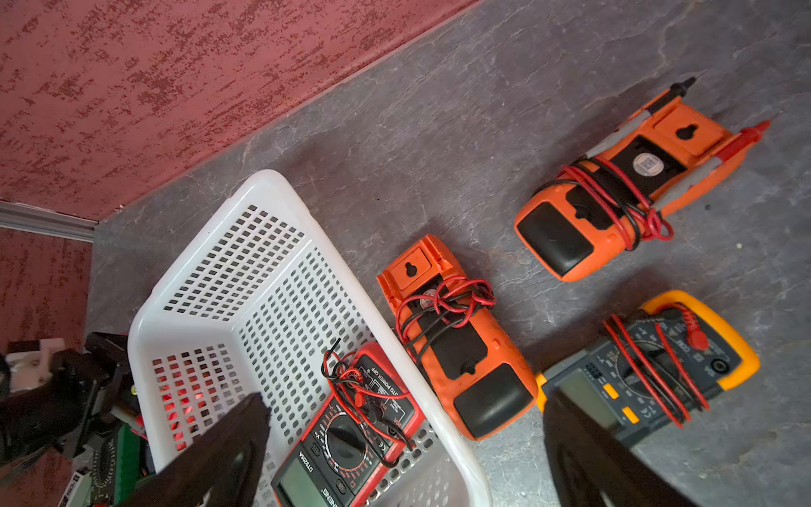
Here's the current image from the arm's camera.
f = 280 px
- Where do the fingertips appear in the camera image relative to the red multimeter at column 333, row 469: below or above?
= above
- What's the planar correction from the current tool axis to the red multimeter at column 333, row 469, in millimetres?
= 66 left and 215 down
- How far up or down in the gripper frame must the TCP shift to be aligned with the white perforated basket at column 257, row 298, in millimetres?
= 148 down
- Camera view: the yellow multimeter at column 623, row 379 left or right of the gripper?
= right
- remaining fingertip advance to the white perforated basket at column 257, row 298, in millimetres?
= 262
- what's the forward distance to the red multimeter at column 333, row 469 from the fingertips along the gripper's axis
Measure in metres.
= 0.09
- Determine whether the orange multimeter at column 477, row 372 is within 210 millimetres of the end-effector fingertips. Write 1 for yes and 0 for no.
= 1
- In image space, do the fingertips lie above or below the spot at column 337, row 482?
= above
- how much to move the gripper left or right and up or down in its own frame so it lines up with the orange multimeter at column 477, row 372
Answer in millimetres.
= 62 right and 101 down
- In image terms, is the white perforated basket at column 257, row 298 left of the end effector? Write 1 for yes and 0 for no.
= 1
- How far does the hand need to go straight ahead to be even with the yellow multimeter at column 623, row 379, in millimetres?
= 90
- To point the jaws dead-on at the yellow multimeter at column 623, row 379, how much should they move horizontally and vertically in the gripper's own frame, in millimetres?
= 167 right and 91 down
